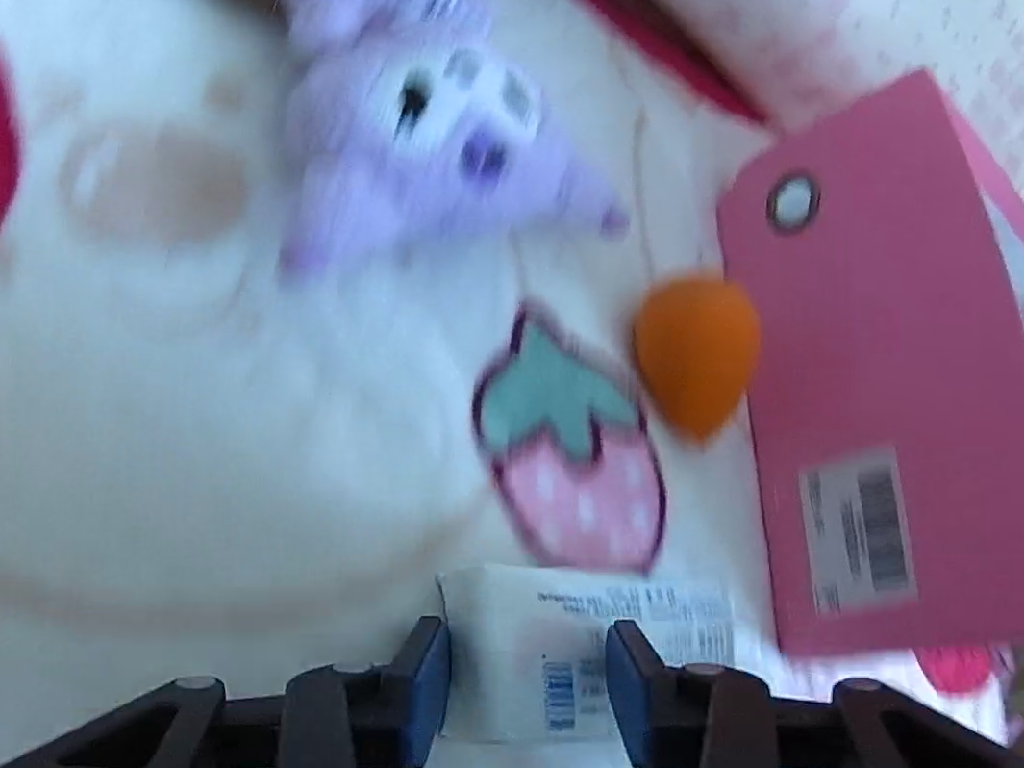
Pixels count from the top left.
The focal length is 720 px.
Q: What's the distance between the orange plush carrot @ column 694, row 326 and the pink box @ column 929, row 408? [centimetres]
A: 8.2 centimetres
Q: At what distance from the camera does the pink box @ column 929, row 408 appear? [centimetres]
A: 20.3 centimetres
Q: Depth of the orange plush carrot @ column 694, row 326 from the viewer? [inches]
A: 8.2 inches
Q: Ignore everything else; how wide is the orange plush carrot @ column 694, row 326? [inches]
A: 1.6 inches
